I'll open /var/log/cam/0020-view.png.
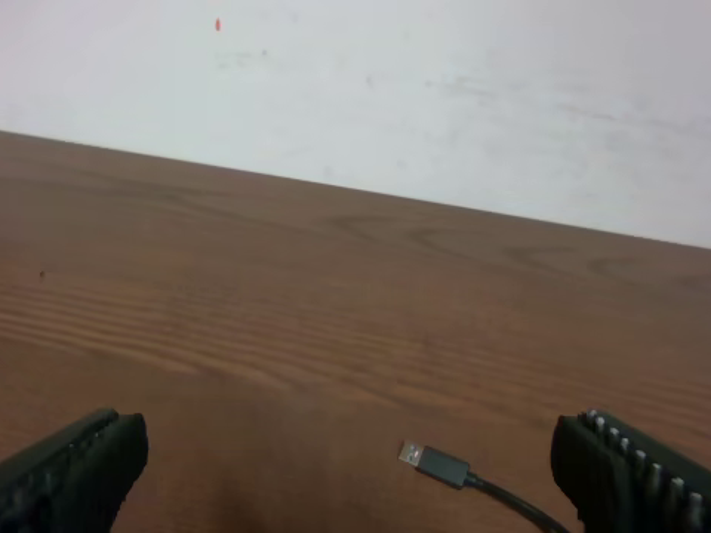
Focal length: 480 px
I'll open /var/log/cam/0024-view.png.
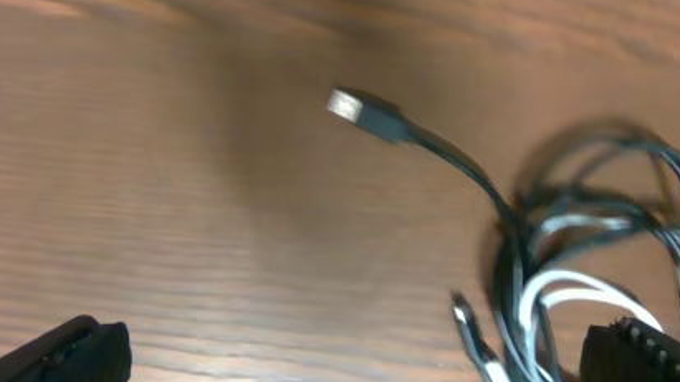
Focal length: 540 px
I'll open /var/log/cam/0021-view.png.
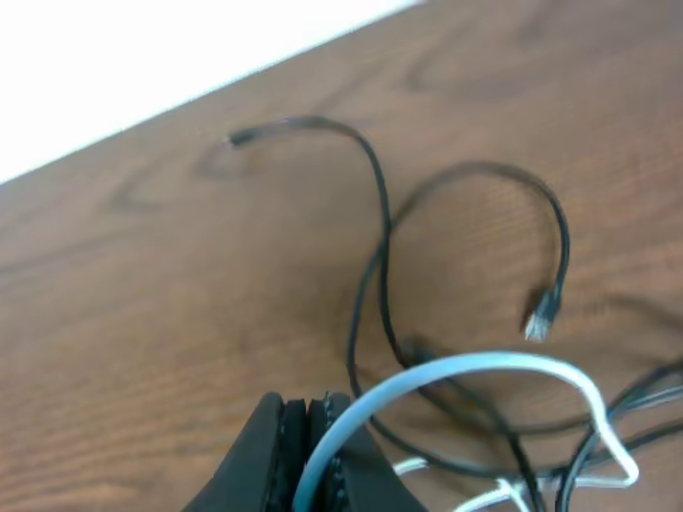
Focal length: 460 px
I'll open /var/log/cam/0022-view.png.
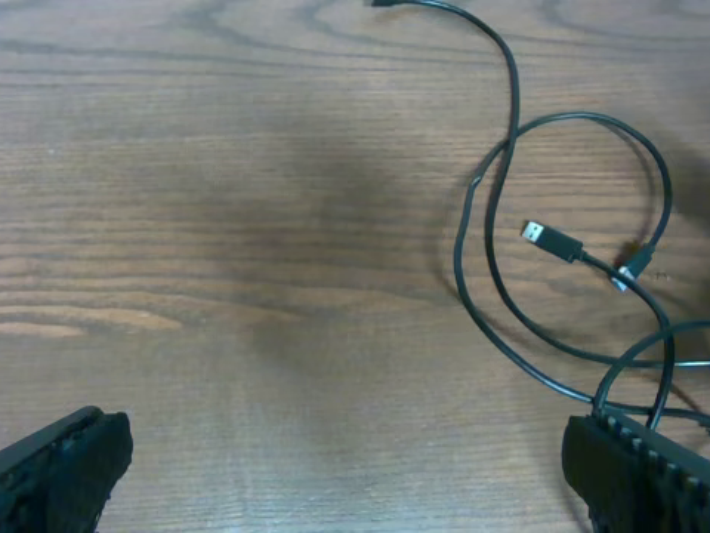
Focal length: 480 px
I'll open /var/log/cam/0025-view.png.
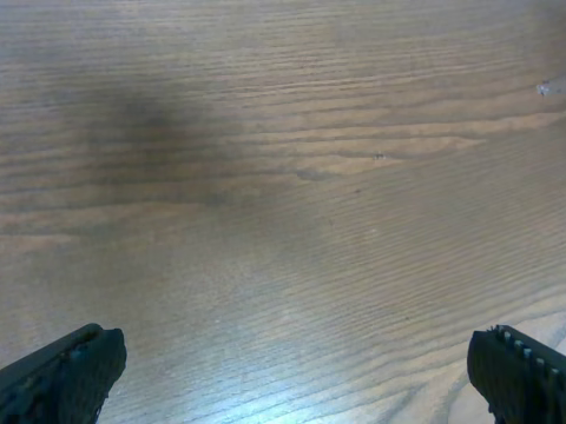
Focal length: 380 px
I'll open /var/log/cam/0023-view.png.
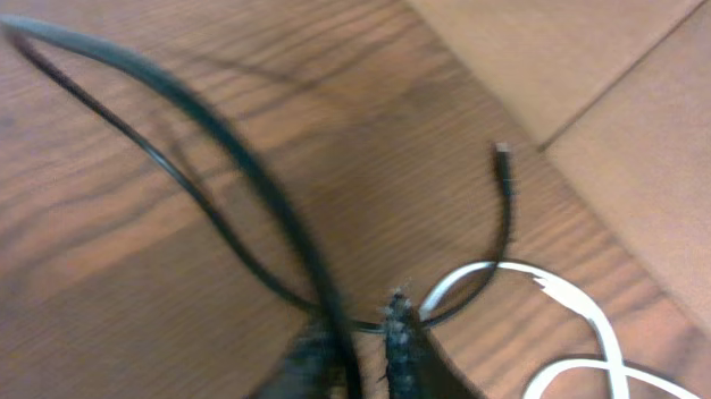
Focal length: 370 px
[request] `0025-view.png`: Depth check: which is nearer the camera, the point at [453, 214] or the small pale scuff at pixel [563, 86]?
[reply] the point at [453, 214]
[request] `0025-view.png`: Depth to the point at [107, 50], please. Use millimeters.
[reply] about 310 millimetres
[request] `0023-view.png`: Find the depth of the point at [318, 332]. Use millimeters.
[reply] about 74 millimetres
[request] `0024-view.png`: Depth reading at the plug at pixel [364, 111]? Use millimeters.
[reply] about 282 millimetres
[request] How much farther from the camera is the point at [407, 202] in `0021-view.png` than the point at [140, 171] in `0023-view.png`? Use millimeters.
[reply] 161 millimetres
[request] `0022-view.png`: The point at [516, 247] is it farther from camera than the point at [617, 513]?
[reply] yes
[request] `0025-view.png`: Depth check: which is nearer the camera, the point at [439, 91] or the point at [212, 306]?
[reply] the point at [212, 306]
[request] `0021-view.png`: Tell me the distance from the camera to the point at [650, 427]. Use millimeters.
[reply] about 264 millimetres
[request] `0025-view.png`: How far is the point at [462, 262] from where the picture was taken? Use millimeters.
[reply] about 333 millimetres
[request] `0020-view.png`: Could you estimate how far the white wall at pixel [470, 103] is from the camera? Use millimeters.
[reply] about 553 millimetres
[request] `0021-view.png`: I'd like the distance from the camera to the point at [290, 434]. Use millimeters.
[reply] about 82 millimetres
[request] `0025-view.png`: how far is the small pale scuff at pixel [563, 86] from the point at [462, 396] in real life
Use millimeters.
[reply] about 369 millimetres
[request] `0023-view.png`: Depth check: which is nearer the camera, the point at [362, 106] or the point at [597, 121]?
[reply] the point at [597, 121]
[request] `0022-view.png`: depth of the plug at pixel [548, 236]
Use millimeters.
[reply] about 334 millimetres
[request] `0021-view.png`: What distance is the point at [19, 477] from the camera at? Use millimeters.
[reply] about 317 millimetres
